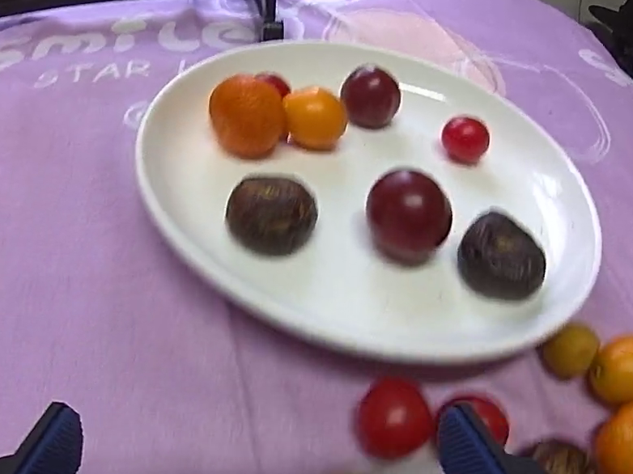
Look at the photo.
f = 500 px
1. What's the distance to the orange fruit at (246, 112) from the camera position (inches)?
Around 9.8in.
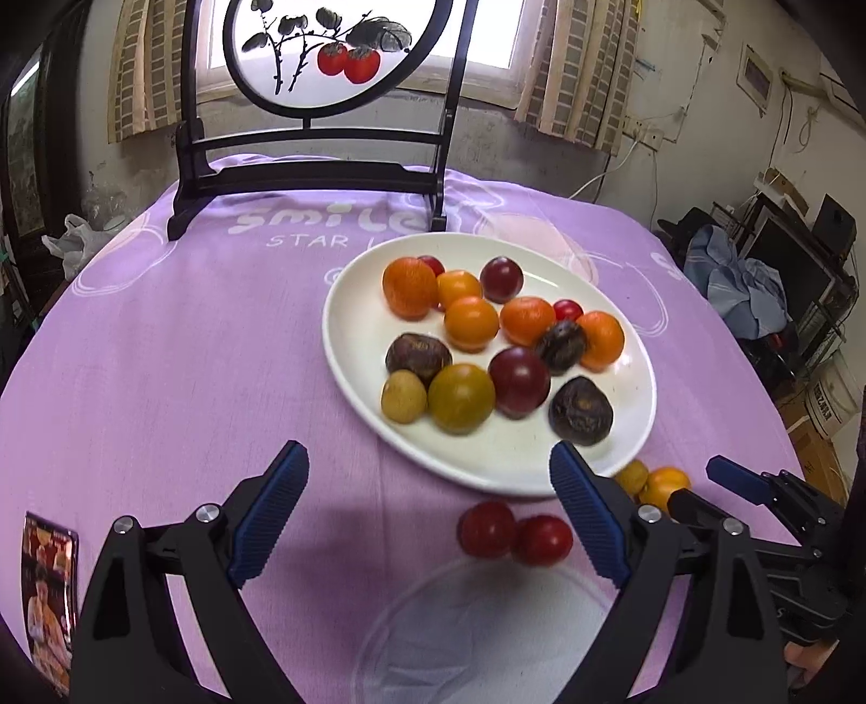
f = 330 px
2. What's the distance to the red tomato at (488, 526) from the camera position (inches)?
Around 5.6in.
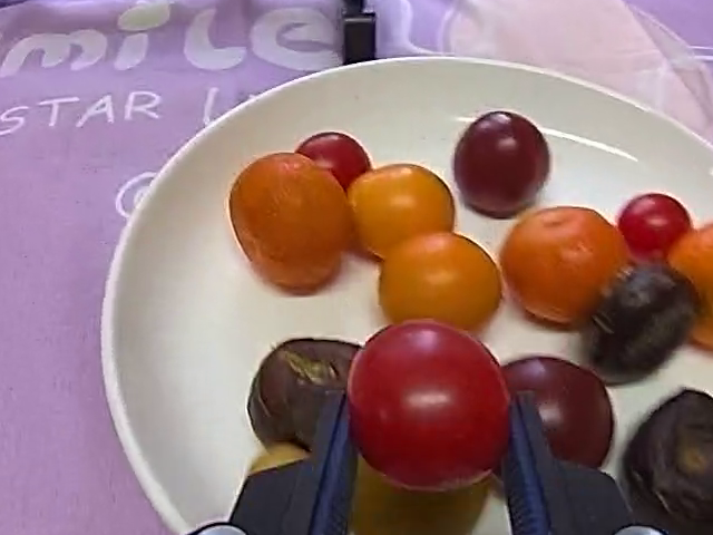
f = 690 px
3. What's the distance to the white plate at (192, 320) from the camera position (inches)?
Around 8.5in.
